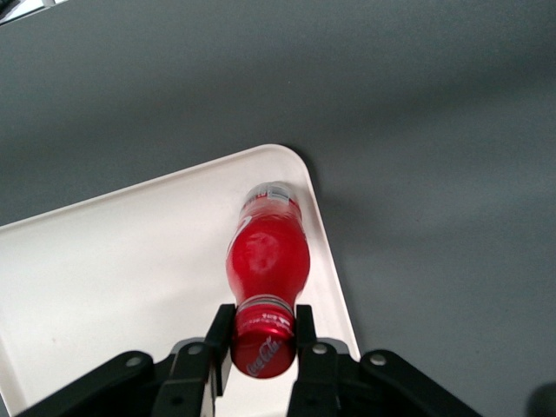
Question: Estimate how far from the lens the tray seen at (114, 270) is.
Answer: 0.329 meters

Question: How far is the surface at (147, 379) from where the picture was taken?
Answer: 0.102 meters

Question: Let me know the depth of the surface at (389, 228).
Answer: 0.301 meters

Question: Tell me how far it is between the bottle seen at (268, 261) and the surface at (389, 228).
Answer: 0.165 meters

